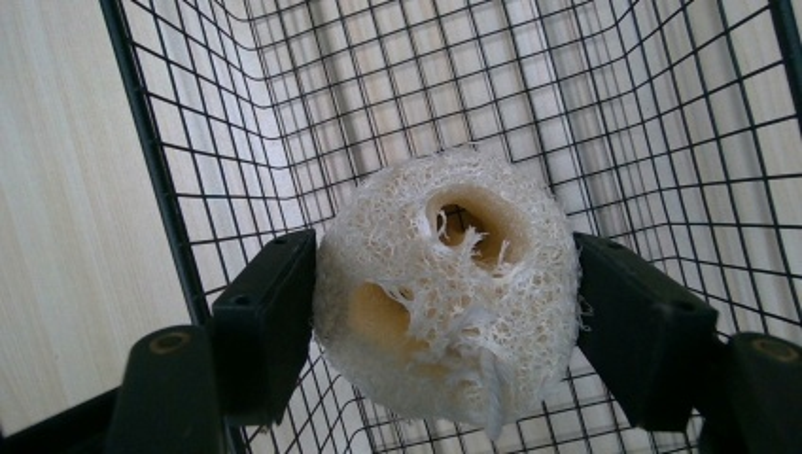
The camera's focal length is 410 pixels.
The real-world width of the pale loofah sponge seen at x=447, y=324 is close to 5.7 cm.
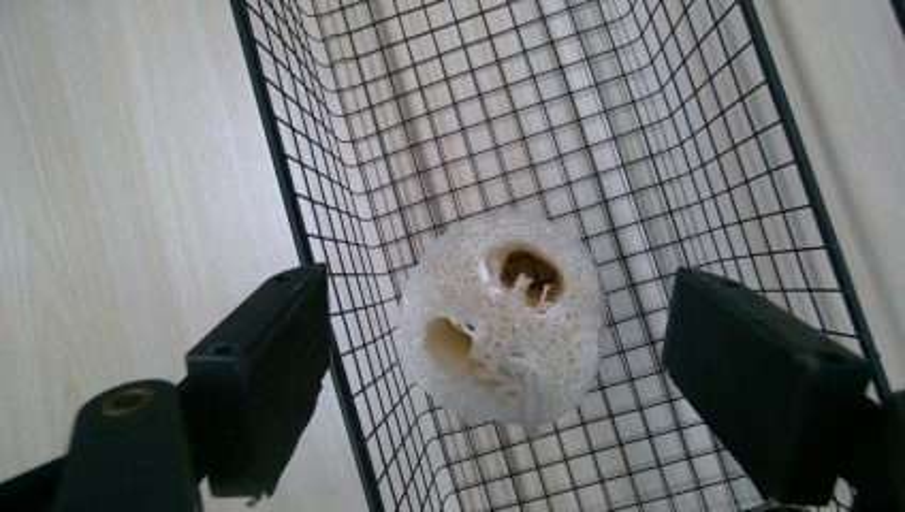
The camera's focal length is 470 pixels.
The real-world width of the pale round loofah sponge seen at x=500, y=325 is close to 5.8 cm.
